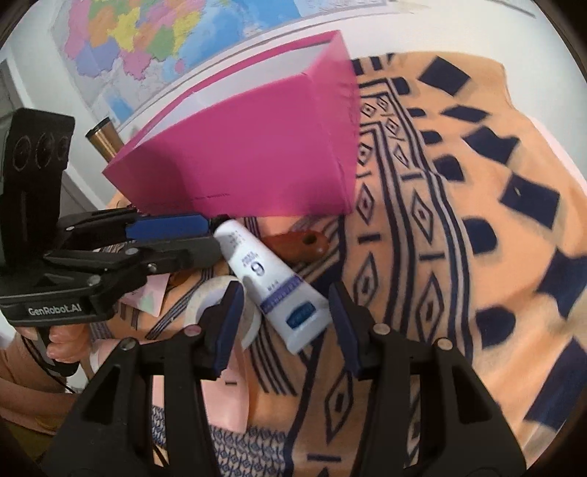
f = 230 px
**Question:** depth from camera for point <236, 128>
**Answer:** ~12.4 cm.

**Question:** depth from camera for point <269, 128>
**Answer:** ~11.9 cm.

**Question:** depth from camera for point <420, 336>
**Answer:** ~9.0 cm.

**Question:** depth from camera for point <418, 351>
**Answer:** ~6.3 cm.

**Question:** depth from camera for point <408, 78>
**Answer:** ~23.1 cm.

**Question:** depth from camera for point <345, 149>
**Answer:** ~14.9 cm.

